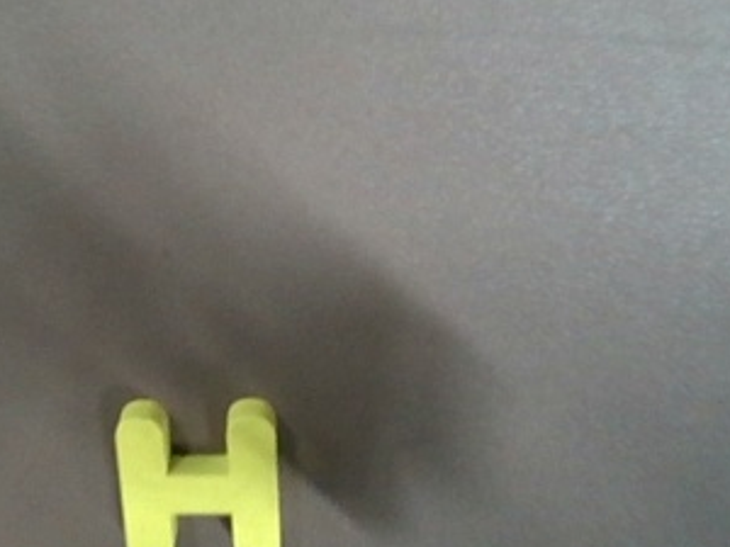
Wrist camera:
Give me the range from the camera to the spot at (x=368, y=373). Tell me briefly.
The spot at (x=368, y=373) lies at roughly 0.17m from the camera.
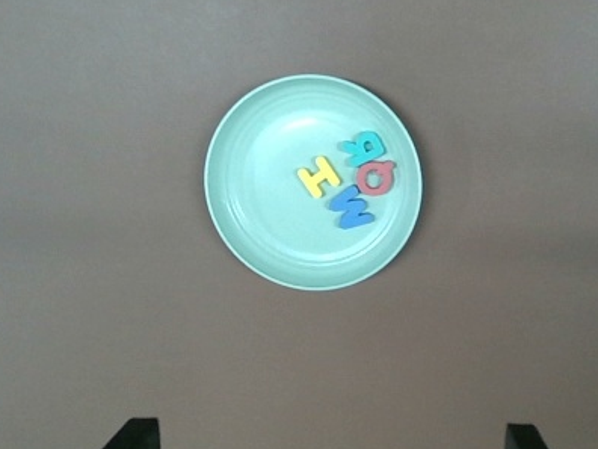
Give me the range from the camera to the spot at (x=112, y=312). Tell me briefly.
The spot at (x=112, y=312) lies at roughly 0.63m from the camera.
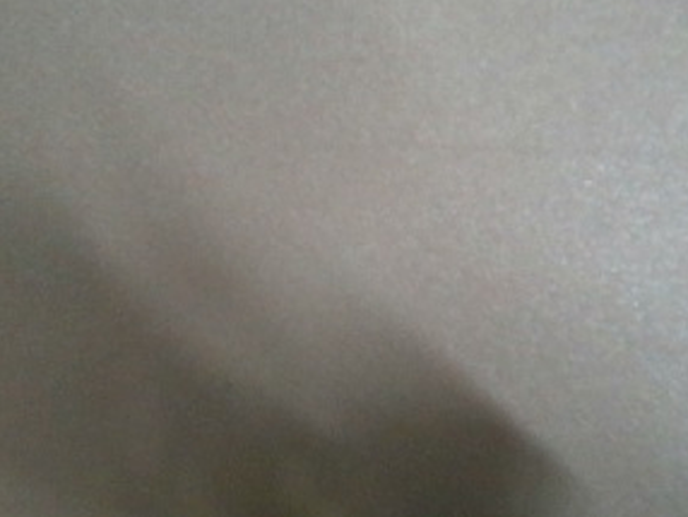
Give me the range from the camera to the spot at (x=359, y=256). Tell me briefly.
The spot at (x=359, y=256) lies at roughly 0.14m from the camera.
